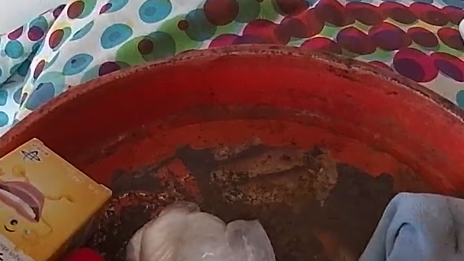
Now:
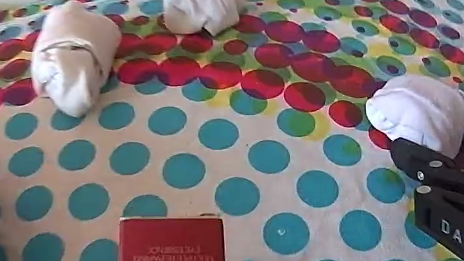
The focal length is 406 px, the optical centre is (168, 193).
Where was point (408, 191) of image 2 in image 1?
out of view
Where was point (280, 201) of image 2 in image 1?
out of view
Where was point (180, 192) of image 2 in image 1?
out of view
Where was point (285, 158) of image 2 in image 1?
out of view
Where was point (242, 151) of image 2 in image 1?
out of view
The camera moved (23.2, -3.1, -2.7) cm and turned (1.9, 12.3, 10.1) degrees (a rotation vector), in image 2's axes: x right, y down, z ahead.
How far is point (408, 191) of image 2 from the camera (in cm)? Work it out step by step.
In image 1: out of view, so can't triangulate
Depth: about 20.1 cm
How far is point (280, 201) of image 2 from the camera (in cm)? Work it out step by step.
In image 1: out of view, so can't triangulate
Depth: about 20.9 cm
